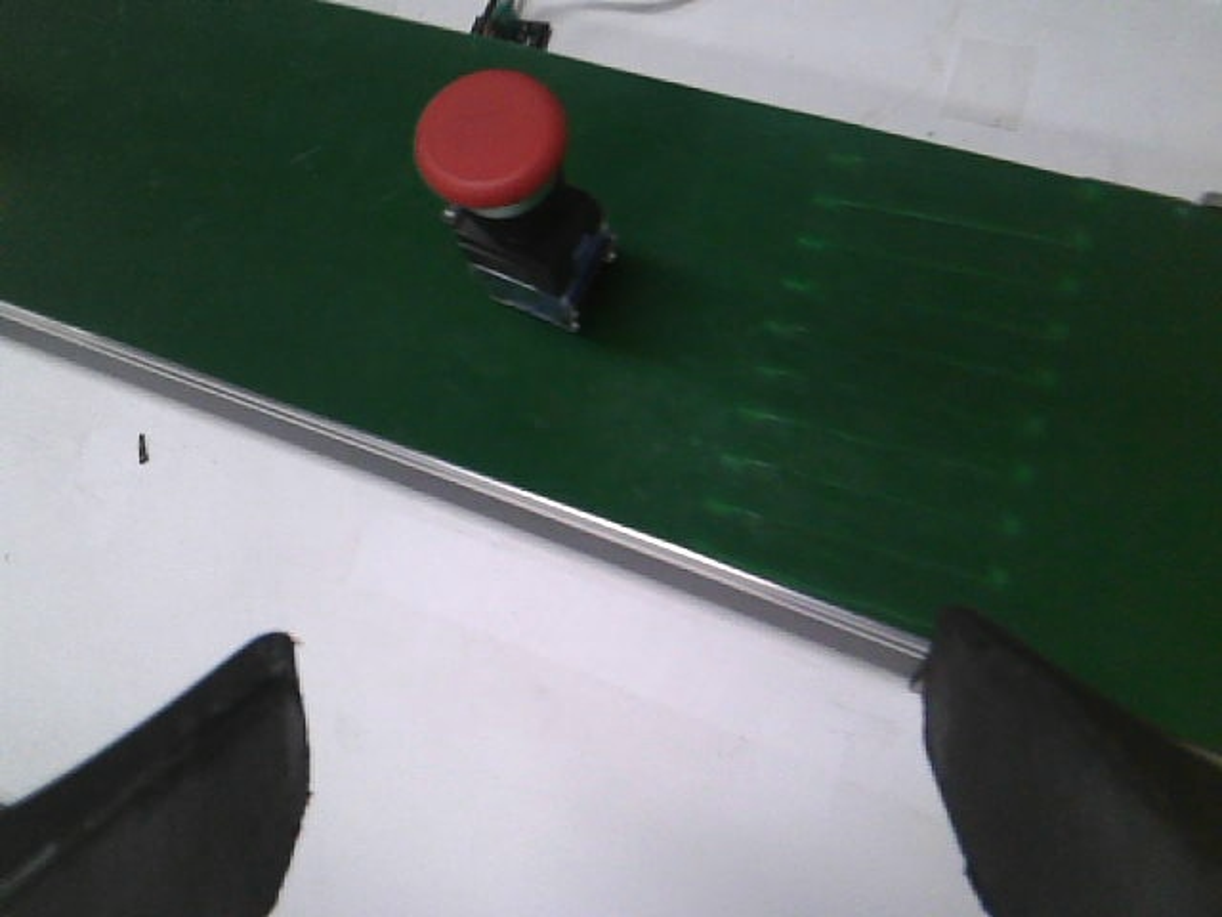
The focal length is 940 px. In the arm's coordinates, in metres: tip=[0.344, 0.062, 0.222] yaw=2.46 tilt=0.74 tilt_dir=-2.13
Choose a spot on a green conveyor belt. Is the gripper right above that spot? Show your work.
Green conveyor belt: at (902, 377)
Where the gripper would land: (702, 765)
Error right in the picture ≈ 0.066 m
Error up in the picture ≈ 0.101 m
Picture right, in the arm's axes = (cos(yaw), sin(yaw)) = (cos(2.46), sin(2.46)) = (-0.777, 0.630)
Picture up, in the arm's axes = (-sin(yaw), cos(yaw)) = (-0.630, -0.777)
Move = error right × picture right + error up × picture up = 0.066 × (-0.777, 0.630) + 0.101 × (-0.630, -0.777) = (-0.115, -0.037) m
Goal = tip + move = (0.344, 0.062) + (-0.115, -0.037) = (0.229, 0.025) m
Length of the move = √((-0.115)² + (-0.037)²) = 0.121 m
Lined up (within 0.02 m)? 0.121 ≥ 0.02, so no
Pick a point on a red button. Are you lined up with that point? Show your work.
Red button: at (493, 128)
Where the gripper would land: (702, 765)
Error right in the picture ≈ -0.034 m
Error up in the picture ≈ 0.134 m
Picture right, in the arm's axes = (cos(yaw), sin(yaw)) = (cos(2.46), sin(2.46)) = (-0.777, 0.630)
Picture up, in the arm's axes = (-sin(yaw), cos(yaw)) = (-0.630, -0.777)
Move = error right × picture right + error up × picture up = -0.034 × (-0.777, 0.630) + 0.134 × (-0.630, -0.777) = (-0.058, -0.126) m
Goal = tip + move = (0.344, 0.062) + (-0.058, -0.126) = (0.286, -0.064) m
Length of the move = √((-0.058)² + (-0.126)²) = 0.139 m
Lined up (within 0.02 m)? 0.139 ≥ 0.02, so no
